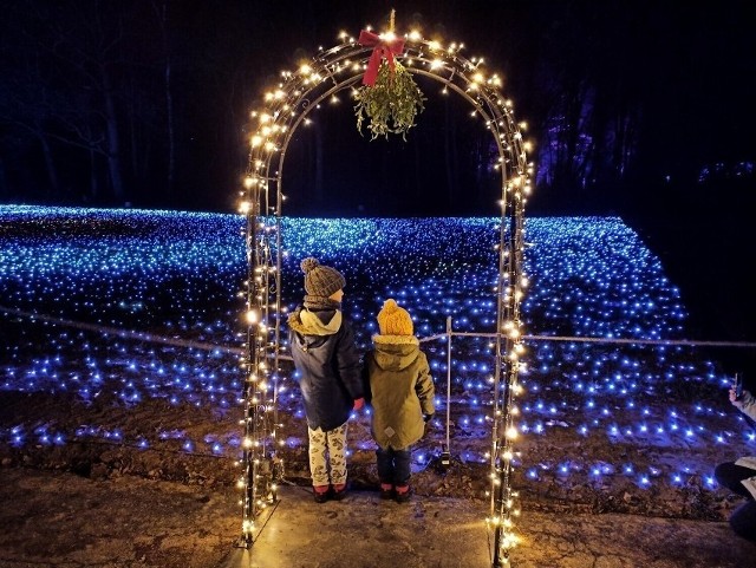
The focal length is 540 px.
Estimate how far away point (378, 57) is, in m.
3.488
